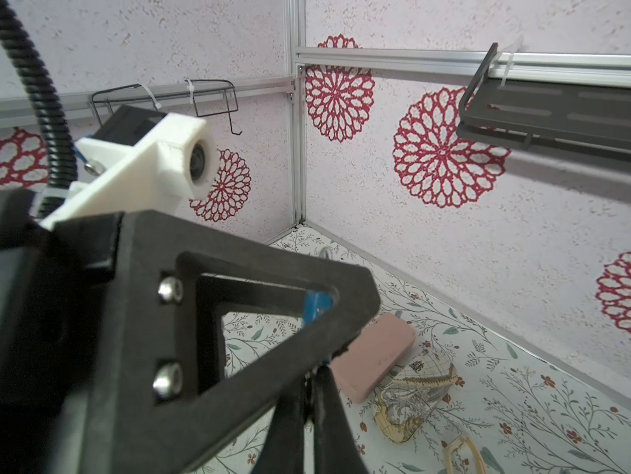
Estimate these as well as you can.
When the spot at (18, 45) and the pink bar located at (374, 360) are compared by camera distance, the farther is the pink bar located at (374, 360).
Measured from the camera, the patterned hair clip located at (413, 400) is 39cm away.
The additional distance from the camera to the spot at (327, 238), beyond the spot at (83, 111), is 37cm.
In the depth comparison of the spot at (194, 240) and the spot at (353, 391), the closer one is the spot at (194, 240).
